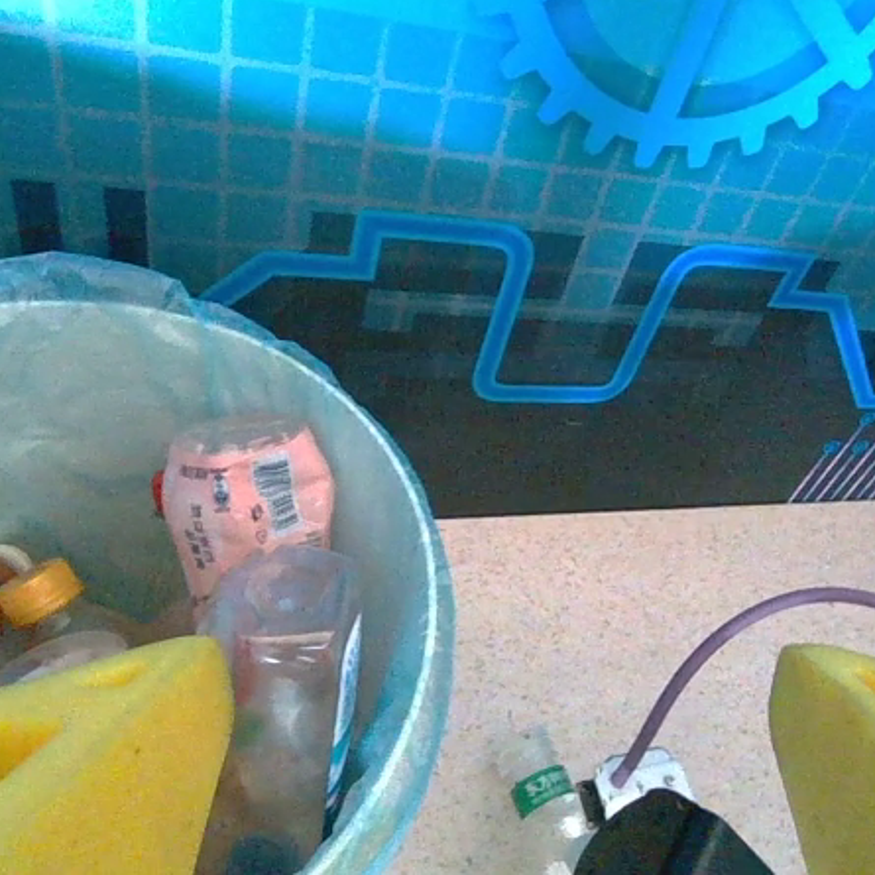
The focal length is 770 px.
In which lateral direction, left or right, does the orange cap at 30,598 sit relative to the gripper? Going by the photo, left.
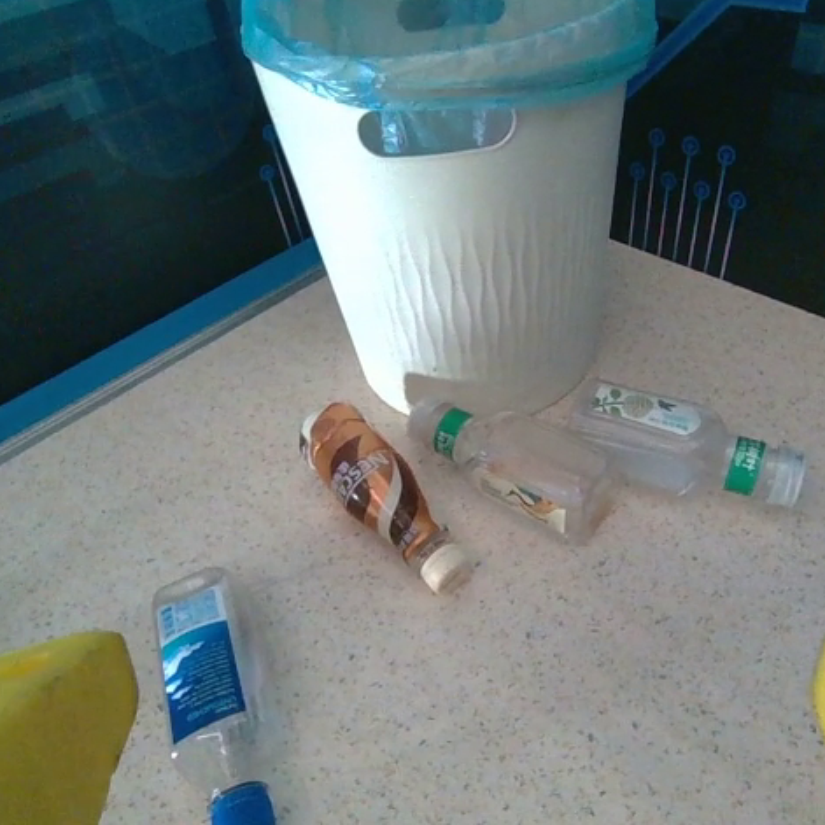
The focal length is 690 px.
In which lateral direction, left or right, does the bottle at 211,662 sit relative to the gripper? Going by the photo, left.
